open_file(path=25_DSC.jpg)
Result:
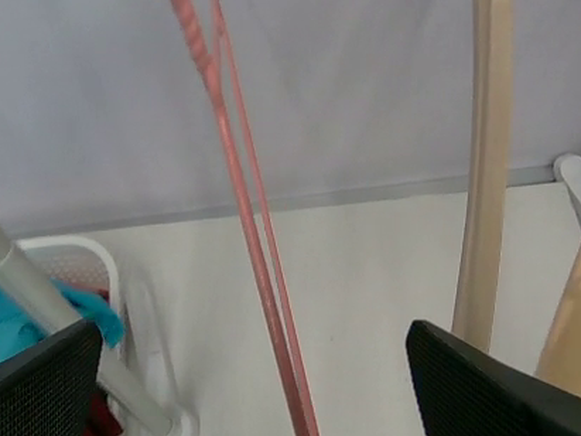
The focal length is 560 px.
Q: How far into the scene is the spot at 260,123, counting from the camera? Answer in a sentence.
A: The spot at 260,123 lies at roughly 59.7 centimetres from the camera.
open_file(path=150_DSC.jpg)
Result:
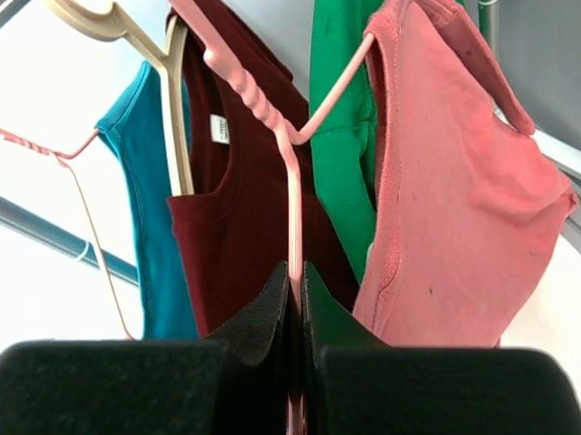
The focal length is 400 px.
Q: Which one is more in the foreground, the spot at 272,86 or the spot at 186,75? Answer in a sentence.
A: Of the spot at 272,86 and the spot at 186,75, the camera is closer to the spot at 186,75.
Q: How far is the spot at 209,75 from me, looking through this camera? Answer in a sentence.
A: In this image, the depth of the spot at 209,75 is roughly 35.3 centimetres.
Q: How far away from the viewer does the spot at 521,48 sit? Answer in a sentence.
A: The depth at the spot at 521,48 is 55.7 centimetres.
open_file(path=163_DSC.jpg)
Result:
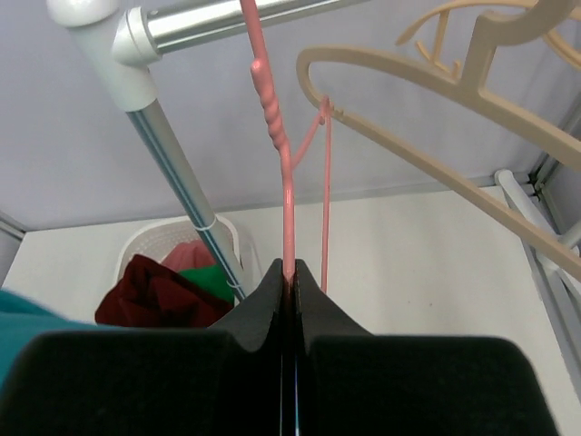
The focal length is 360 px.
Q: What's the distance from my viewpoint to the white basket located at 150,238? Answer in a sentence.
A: The white basket located at 150,238 sits 70.4 centimetres from the camera.
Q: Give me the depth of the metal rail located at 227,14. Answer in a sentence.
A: In camera coordinates, the metal rail located at 227,14 has a depth of 15.6 centimetres.
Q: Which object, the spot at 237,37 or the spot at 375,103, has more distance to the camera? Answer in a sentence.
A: For the spot at 237,37 versus the spot at 375,103, the deeper object is the spot at 375,103.
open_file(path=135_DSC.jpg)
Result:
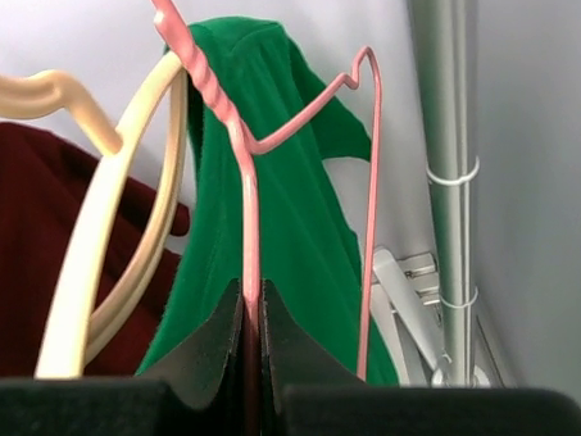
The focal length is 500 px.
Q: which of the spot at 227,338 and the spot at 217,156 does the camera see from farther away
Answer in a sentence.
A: In this photo, of the spot at 227,338 and the spot at 217,156, the more distant one is the spot at 217,156.
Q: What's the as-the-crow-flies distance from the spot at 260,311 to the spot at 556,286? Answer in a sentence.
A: The spot at 260,311 and the spot at 556,286 sit about 28.8 centimetres from each other.
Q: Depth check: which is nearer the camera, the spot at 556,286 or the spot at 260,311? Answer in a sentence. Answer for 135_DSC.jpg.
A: Of the spot at 260,311 and the spot at 556,286, the one nearer the lens is the spot at 260,311.
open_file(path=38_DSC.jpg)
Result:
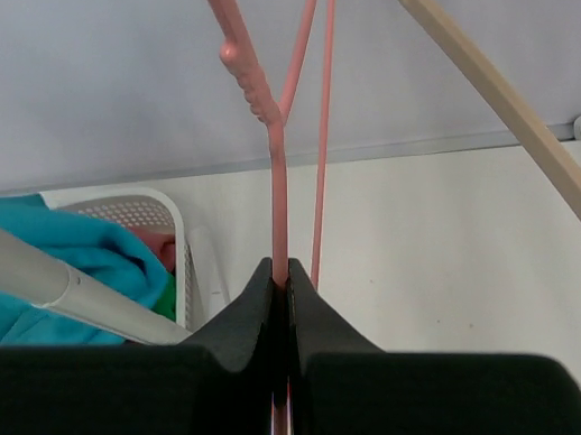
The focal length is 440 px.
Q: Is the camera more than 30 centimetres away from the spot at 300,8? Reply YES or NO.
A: YES
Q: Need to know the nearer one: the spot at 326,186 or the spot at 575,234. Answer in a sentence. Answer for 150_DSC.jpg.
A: Of the spot at 326,186 and the spot at 575,234, the lower depth value goes to the spot at 326,186.
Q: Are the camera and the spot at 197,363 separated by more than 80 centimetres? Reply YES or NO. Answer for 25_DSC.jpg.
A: NO
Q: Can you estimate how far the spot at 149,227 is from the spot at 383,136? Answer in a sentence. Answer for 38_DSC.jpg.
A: The real-world distance between the spot at 383,136 and the spot at 149,227 is approximately 33.8 centimetres.
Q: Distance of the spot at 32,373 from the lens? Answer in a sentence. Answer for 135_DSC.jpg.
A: The camera sees the spot at 32,373 at a depth of 30.6 centimetres.
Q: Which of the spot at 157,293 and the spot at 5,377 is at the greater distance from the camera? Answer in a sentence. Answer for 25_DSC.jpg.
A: Comparing the spot at 5,377 and the spot at 157,293, the more distant object is the spot at 157,293.
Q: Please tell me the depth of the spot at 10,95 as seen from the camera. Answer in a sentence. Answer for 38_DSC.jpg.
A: The depth at the spot at 10,95 is 50.4 centimetres.
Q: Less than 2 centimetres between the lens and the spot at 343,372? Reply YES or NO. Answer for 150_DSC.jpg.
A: NO
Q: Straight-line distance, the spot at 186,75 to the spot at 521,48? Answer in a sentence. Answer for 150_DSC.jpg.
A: Measured in 3D, the distance from the spot at 186,75 to the spot at 521,48 is 48.7 centimetres.
